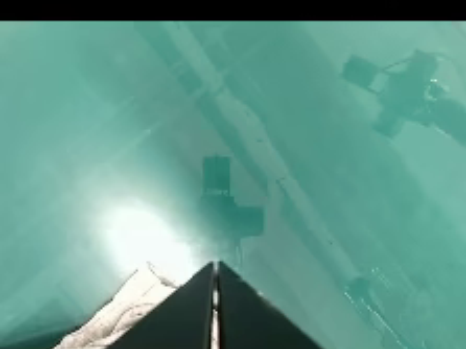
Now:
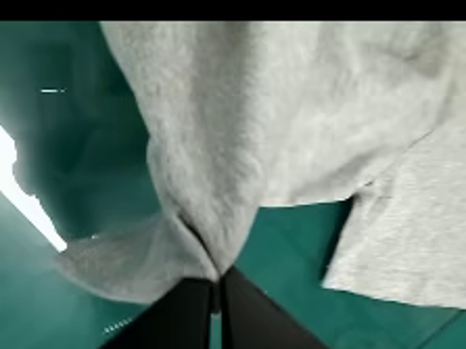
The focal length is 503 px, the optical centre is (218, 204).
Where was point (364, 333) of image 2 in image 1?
out of view
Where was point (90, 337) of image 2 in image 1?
out of view
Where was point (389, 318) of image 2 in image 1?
out of view
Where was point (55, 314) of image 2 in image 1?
out of view
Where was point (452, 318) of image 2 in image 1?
out of view
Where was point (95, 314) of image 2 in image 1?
out of view
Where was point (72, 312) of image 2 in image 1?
out of view
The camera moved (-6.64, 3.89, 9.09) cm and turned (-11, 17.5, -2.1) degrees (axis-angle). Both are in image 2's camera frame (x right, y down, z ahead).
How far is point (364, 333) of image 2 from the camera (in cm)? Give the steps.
Match in image 1: out of view, so can't triangulate
Depth ≈ 41.2 cm
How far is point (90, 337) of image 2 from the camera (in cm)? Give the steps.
Match in image 1: out of view, so can't triangulate
Depth ≈ 31.5 cm
